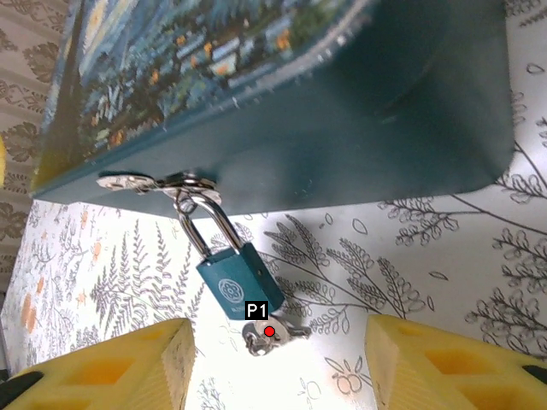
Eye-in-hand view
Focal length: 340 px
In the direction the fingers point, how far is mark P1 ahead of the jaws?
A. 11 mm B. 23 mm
B. 23 mm
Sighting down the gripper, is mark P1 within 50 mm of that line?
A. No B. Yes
B. Yes
